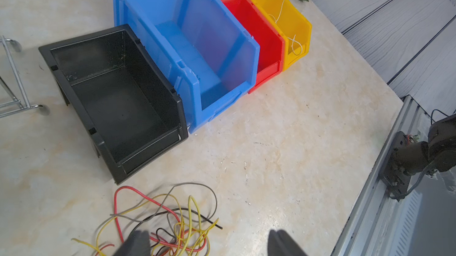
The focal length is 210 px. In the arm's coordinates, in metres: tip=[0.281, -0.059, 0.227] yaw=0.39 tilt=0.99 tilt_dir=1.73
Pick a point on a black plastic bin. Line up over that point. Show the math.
Black plastic bin: at (125, 100)
Going straight down, the gripper lands at: (151, 234)
Gap right in the picture: about -0.062 m
Gap up in the picture: about 0.179 m
Picture right, in the arm's axes = (cos(yaw), sin(yaw)) = (cos(0.39), sin(0.39)) = (0.925, 0.380)
Picture up, in the arm's axes = (-sin(yaw), cos(yaw)) = (-0.380, 0.925)
Move = gap right * picture right + gap up * picture up = -0.062 * (0.925, 0.380) + 0.179 * (-0.380, 0.925) = (-0.125, 0.142) m
New position = tip + move = (0.281, -0.059) + (-0.125, 0.142) = (0.156, 0.083) m
Distance to move = sqrt((-0.125)^2 + 0.142^2) = 0.189 m
Lined up already (within 0.02 m)? 0.189 >= 0.02, so no
